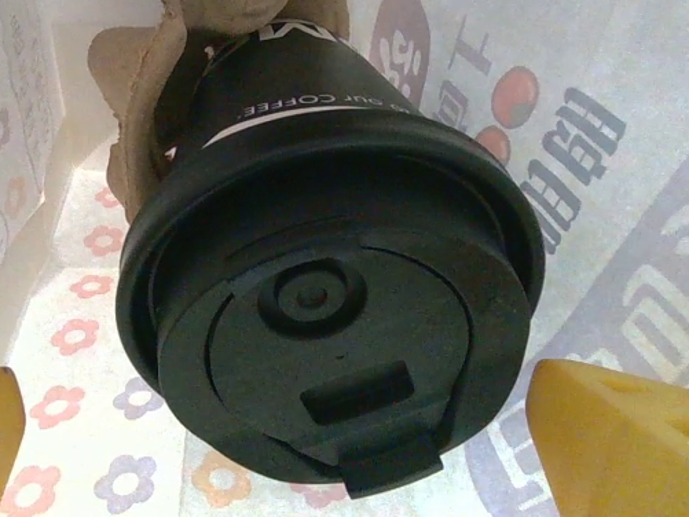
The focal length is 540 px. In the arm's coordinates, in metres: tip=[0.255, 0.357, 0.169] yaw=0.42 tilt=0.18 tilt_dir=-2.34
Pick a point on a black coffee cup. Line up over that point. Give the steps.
Black coffee cup: at (323, 271)
Spot straight below the gripper: (282, 354)
Error right in the picture ≈ 0.007 m
Error up in the picture ≈ 0.020 m
Picture right, in the arm's axes = (cos(yaw), sin(yaw)) = (cos(0.42), sin(0.42)) = (0.913, 0.408)
Picture up, in the arm's axes = (-sin(yaw), cos(yaw)) = (-0.408, 0.913)
Move = error right × picture right + error up × picture up = 0.007 × (0.913, 0.408) + 0.020 × (-0.408, 0.913) = (-0.002, 0.021) m
Target = tip + move = (0.255, 0.357) + (-0.002, 0.021) = (0.253, 0.378) m
Distance to move = √((-0.002)² + 0.021²) = 0.021 m
Lined up to begin with (within 0.02 m)? 0.021 ≥ 0.02, so no
